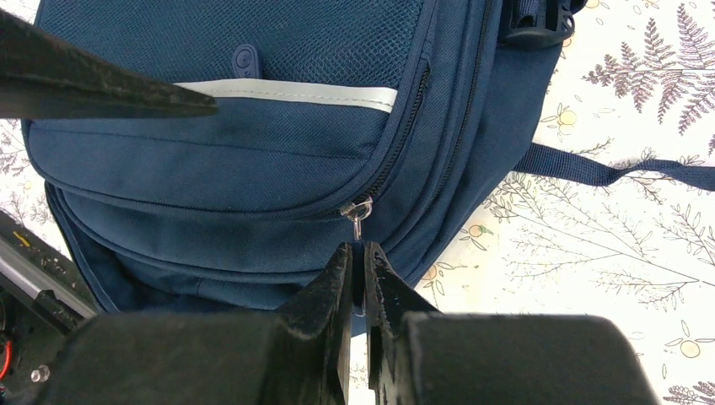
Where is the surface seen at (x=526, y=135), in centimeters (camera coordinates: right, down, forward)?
(9.5, -4.1, 20.9)

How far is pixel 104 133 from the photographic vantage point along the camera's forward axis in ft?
0.585

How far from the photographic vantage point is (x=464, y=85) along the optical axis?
0.545ft

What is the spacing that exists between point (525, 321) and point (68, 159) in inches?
8.76

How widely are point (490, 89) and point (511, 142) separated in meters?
0.032

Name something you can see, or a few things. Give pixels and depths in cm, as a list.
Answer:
- loose bag strap [607, 171]: 22.4 cm

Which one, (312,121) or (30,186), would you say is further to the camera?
(30,186)

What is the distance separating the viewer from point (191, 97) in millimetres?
123

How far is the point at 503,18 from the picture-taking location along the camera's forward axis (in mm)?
190

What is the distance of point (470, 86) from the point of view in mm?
172

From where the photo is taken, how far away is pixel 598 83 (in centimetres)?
23.2

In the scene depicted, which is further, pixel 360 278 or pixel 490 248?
pixel 490 248

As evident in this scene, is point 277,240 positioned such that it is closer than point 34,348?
Yes

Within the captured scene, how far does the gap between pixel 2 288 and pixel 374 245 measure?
398mm

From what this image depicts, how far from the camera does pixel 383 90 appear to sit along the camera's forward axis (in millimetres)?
142

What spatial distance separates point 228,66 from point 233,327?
160mm

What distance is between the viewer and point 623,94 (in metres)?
0.227

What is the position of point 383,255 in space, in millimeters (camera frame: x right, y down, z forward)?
(8, 17, 126)
